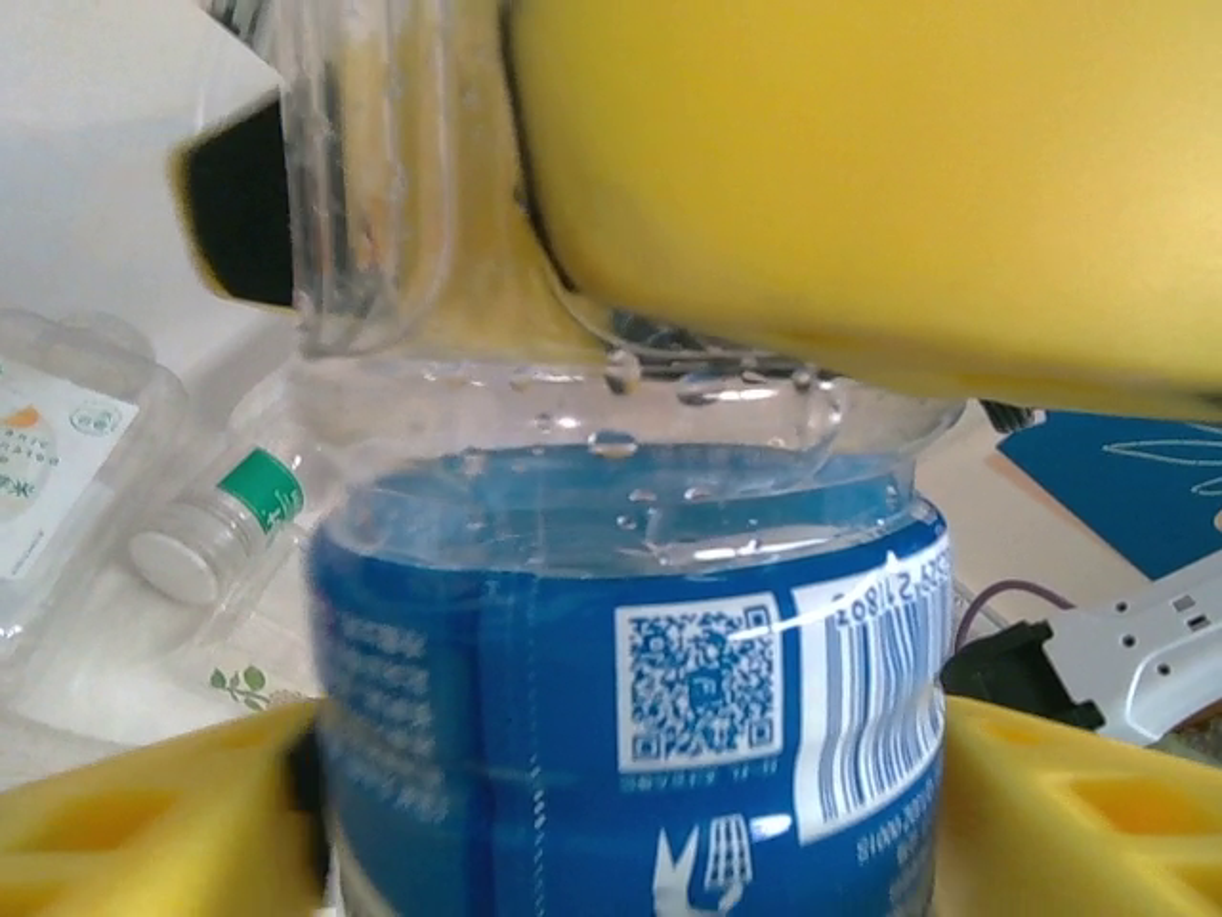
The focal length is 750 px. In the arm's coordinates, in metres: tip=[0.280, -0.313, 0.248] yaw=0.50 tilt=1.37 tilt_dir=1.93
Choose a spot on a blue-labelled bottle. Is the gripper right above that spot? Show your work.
Blue-labelled bottle: pixel (573, 688)
Spot straight below the gripper: (624, 737)
Gap right in the image ≈ -0.023 m
Gap up in the image ≈ -0.017 m (measured in the arm's xy plane; from this camera angle, the point appears above the landing spot)
Image right, in the arm's axes = (cos(yaw), sin(yaw)) = (cos(0.50), sin(0.50)) = (0.878, 0.479)
Image up, in the arm's axes = (-sin(yaw), cos(yaw)) = (-0.479, 0.878)
Move = gap right × image right + gap up × image up = -0.023 × (0.878, 0.479) + (-0.017) × (-0.479, 0.878) = (-0.012, -0.026) m
Target = tip + move = (0.280, -0.313) + (-0.012, -0.026) = (0.268, -0.339) m
Length of the move = √((-0.012)² + (-0.026)²) = 0.029 m
Lined up (within 0.02 m)? 0.029 ≥ 0.02, so no
